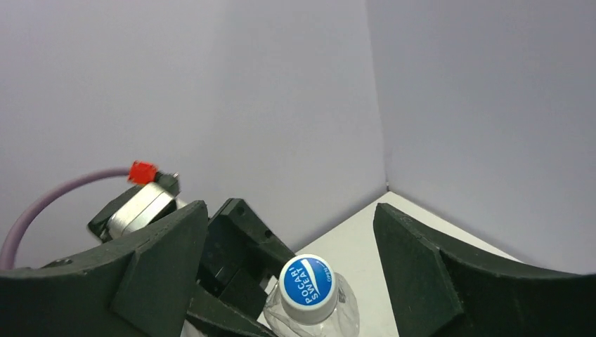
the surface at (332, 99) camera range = 85.3 cm
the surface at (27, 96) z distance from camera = 51.8 cm
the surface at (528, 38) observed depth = 53.8 cm
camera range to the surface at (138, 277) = 8.4 cm
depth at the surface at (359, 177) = 101.5 cm
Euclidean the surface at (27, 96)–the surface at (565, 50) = 91.5 cm
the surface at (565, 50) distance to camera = 50.3 cm
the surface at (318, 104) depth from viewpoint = 83.3 cm
